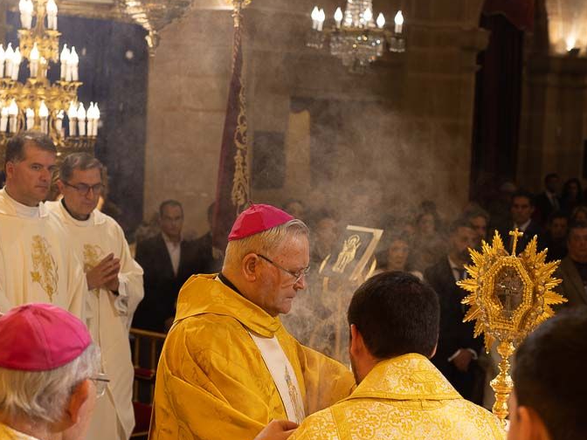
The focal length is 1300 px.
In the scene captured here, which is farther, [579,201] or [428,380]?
[579,201]

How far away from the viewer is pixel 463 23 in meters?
14.0

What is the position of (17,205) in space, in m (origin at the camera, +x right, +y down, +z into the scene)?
(-1.54, -0.08, 7.22)

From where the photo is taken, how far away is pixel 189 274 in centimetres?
938

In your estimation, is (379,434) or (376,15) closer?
(379,434)

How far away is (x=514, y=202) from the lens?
457 inches

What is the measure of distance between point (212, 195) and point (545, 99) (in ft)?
26.7

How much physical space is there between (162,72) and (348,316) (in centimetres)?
897

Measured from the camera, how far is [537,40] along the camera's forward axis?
1867cm

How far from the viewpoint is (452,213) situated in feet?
44.0

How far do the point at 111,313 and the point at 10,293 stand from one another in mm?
713

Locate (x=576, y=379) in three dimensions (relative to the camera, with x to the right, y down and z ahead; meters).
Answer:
(0.43, 0.24, 2.00)

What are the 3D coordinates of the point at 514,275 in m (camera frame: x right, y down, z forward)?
(0.71, 0.18, 4.21)

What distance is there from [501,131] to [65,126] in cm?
805

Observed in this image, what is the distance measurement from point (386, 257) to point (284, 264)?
201 inches

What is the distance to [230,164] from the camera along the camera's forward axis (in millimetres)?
10428

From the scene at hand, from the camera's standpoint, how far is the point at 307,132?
12.7 m

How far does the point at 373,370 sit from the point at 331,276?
10.4ft

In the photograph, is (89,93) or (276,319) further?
(89,93)

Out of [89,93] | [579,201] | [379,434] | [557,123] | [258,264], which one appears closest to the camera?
[379,434]

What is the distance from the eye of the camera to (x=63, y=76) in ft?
29.9

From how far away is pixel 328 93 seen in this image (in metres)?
12.9

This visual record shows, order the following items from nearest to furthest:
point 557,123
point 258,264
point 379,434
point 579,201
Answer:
point 379,434 → point 258,264 → point 579,201 → point 557,123
